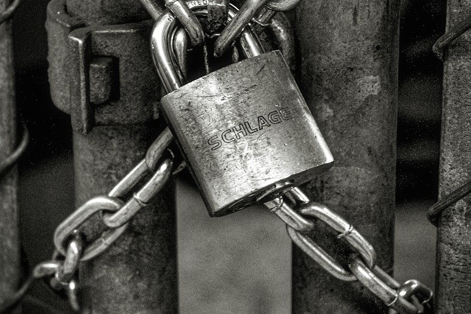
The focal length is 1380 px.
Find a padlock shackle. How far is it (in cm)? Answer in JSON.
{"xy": [168, 39], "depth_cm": 54.3}
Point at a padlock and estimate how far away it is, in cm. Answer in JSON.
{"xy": [237, 121], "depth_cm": 53.3}
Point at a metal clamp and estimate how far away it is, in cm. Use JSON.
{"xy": [100, 71], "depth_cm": 57.8}
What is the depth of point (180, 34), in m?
0.544
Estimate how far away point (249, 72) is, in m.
0.537
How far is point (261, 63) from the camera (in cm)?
53.9
